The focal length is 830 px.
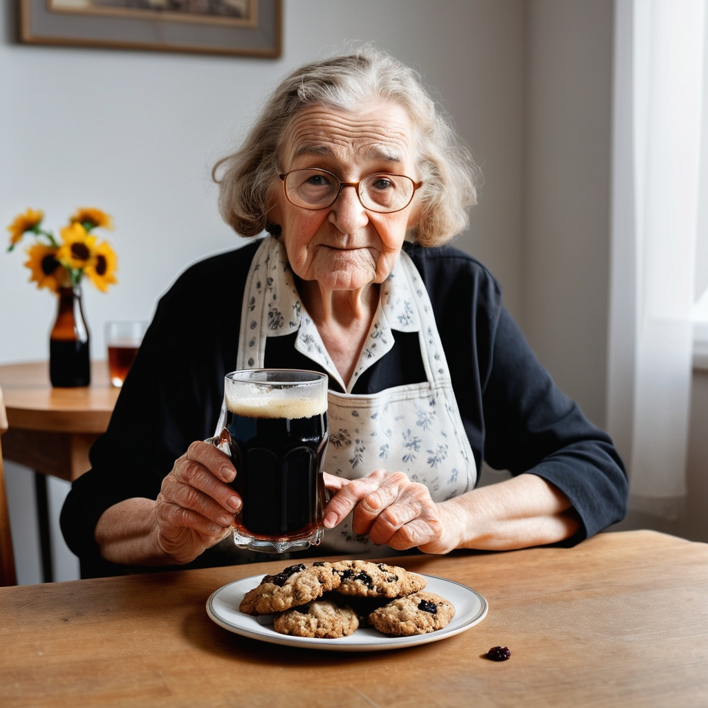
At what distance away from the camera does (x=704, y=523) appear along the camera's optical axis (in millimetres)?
2225

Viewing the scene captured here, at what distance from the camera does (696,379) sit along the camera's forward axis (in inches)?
88.9

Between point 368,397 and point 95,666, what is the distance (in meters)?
0.69

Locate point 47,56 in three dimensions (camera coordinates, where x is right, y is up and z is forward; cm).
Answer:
(-104, 101, 283)

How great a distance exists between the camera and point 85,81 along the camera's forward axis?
9.44 ft

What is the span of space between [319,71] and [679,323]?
124 centimetres

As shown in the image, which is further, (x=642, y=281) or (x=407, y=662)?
(x=642, y=281)

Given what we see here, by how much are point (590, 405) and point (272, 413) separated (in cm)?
203

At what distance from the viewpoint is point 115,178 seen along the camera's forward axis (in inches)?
116

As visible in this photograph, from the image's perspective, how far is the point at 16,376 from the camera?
250 centimetres

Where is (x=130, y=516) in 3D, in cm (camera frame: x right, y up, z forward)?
(-32, -24, 121)

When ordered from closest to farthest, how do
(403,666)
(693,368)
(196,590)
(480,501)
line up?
1. (403,666)
2. (196,590)
3. (480,501)
4. (693,368)

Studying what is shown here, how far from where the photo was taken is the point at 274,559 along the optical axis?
4.55ft

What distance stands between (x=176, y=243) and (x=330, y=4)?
1.04 meters

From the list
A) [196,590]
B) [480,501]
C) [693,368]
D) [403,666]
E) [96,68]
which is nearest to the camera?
[403,666]

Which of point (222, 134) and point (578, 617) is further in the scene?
point (222, 134)

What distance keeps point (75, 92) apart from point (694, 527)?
7.90 ft

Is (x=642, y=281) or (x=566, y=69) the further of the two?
(x=566, y=69)

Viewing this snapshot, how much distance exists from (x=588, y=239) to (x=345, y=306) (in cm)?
155

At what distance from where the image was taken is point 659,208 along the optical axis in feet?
7.13

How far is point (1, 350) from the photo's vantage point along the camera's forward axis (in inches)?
113

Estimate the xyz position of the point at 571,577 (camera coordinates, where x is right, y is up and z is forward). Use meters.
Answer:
(0.29, -0.29, 1.09)

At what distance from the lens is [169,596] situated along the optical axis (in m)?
1.01
